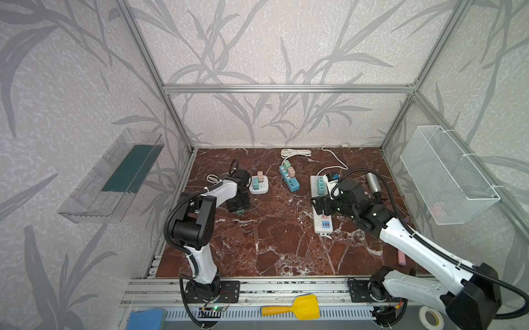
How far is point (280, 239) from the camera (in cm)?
89.1
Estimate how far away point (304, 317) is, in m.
0.701
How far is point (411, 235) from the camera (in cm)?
49.3
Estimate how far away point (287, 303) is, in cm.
74.5
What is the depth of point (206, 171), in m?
1.138
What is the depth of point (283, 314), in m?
0.717
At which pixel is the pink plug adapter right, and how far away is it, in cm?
(291, 171), 103.8 cm
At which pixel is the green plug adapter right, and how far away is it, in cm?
(287, 164), 107.0 cm
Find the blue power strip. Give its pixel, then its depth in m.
(291, 183), 1.048 m
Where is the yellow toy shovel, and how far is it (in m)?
(305, 306), 0.716 m
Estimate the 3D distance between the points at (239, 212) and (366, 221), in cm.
59.1
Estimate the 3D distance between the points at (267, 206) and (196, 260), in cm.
47.0
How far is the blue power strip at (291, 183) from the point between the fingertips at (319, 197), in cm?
26.2
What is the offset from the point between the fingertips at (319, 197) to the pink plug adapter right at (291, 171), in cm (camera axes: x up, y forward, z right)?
9.4, 23.3, -9.5
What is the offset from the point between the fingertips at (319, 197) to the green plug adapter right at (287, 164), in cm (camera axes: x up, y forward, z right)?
12.9, 26.5, -11.6
